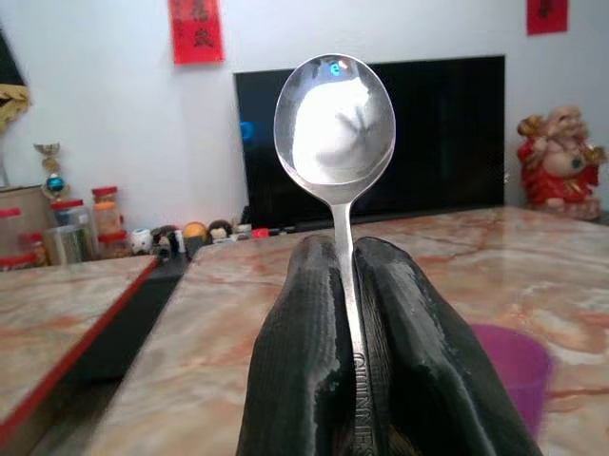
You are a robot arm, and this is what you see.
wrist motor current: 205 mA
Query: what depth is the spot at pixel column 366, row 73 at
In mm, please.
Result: 127
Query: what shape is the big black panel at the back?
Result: rectangular
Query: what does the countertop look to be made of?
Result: marble or similar stone
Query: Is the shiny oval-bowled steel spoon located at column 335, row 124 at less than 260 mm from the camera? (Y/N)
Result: Y
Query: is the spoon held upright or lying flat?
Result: held upright
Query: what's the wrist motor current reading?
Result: 205 mA
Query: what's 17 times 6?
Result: 102
